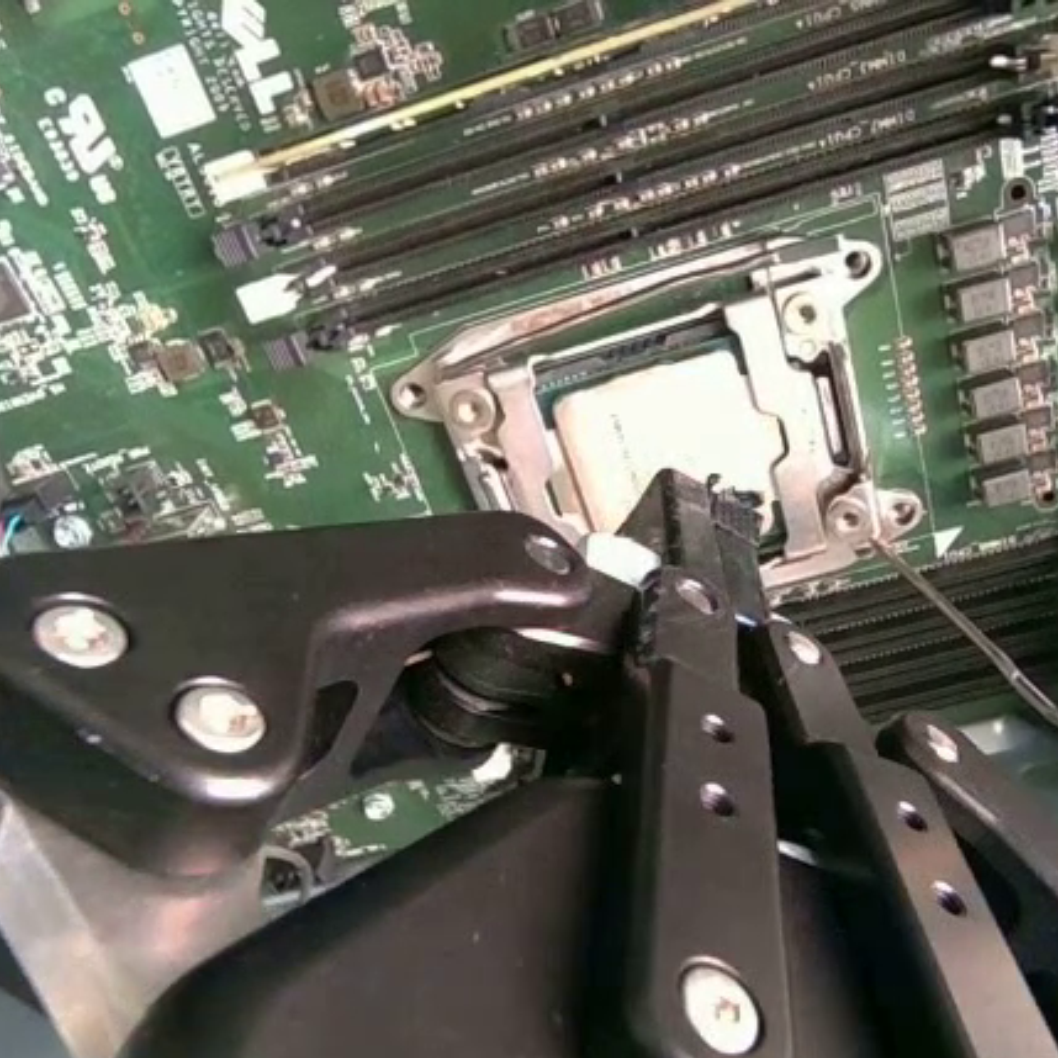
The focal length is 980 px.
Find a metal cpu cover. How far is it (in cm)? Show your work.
Pixel: (760, 413)
Edges: (398, 409), (859, 413)
Size in pixels = √((859 − 398)² + (413 − 409)²) = 461 px
Physical size ≈ 9.7 cm
Depth = focal length × physical size / size in pixels = 980 × 9.7 / 461 = 20.6 cm
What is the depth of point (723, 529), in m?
0.154
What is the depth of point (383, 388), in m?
0.206
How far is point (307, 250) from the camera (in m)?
0.187
